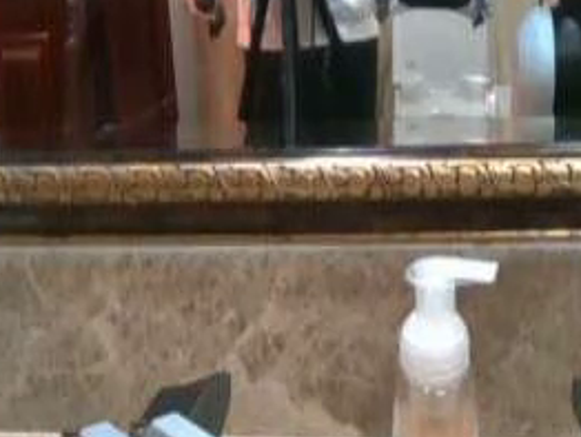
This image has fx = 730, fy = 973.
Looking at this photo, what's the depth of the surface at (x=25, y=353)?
60.8 cm.

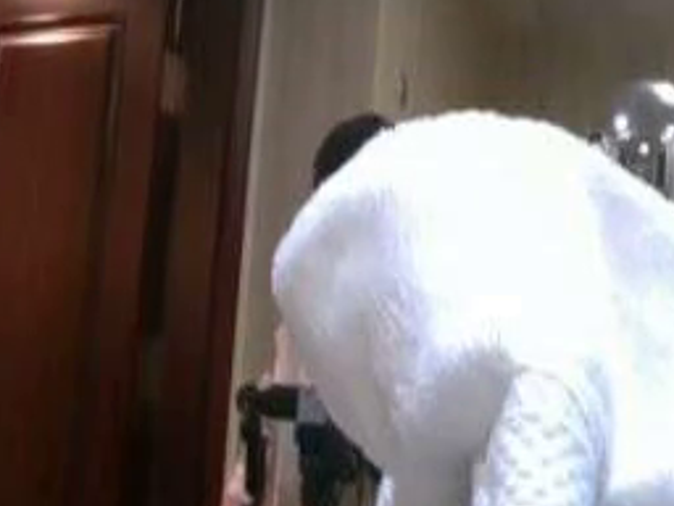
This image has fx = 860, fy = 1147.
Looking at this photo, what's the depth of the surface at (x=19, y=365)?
214.7 cm.

